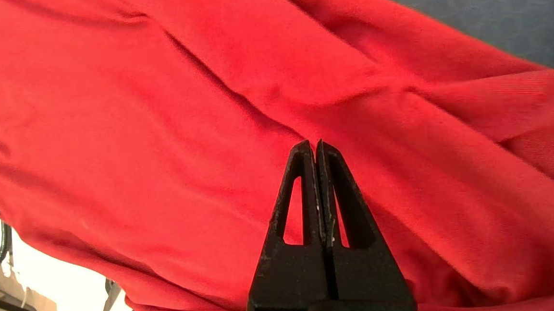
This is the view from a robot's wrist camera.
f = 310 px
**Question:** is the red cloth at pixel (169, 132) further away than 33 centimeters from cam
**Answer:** no

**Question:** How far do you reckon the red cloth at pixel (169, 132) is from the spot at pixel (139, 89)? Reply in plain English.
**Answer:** In the real scene, the red cloth at pixel (169, 132) and the spot at pixel (139, 89) are separated by 2.7 centimeters, point to point.

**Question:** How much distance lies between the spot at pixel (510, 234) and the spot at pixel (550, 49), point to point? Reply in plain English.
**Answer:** The spot at pixel (510, 234) and the spot at pixel (550, 49) sit about 6.8 centimeters from each other.

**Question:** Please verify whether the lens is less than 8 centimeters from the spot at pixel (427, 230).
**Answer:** no

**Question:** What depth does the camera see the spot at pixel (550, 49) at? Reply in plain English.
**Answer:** Seen from the camera, the spot at pixel (550, 49) lies at a depth of 10.7 centimeters.

